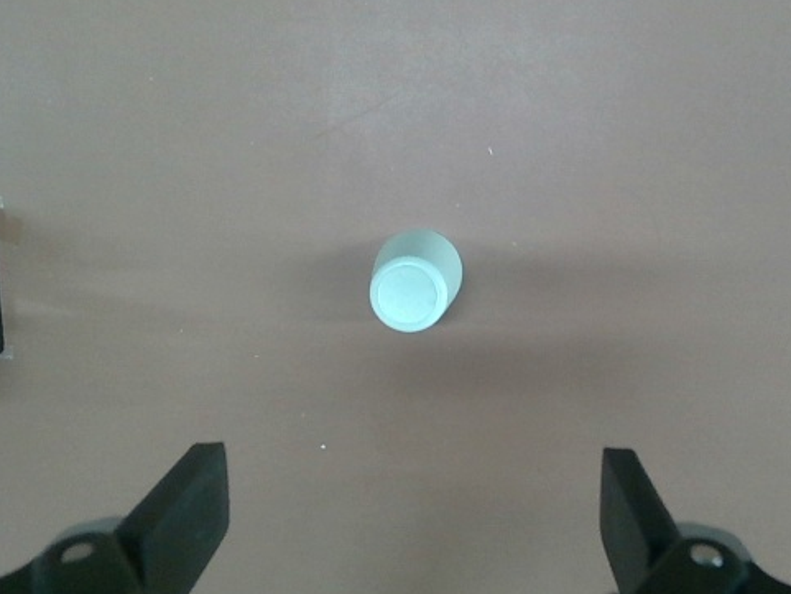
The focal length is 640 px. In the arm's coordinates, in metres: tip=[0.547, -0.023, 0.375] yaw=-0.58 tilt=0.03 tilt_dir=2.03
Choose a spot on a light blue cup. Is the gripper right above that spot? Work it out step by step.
Light blue cup: pixel (416, 278)
Where the gripper would land: (455, 260)
Gap right in the picture ~ -0.026 m
Gap up in the picture ~ -0.004 m
Picture right, in the arm's axes = (cos(yaw), sin(yaw)) = (cos(-0.58), sin(-0.58)) = (0.836, -0.548)
Picture up, in the arm's axes = (-sin(yaw), cos(yaw)) = (0.548, 0.836)
Move = gap right * picture right + gap up * picture up = -0.026 * (0.836, -0.548) + (-0.004) * (0.548, 0.836) = (-0.024, 0.011) m
Goal = tip + move = (0.547, -0.023) + (-0.024, 0.011) = (0.523, -0.012) m
Length of the move = sqrt((-0.024)**2 + 0.011**2) = 0.026 m
Lined up (within 0.02 m)? 0.026 >= 0.02, so no
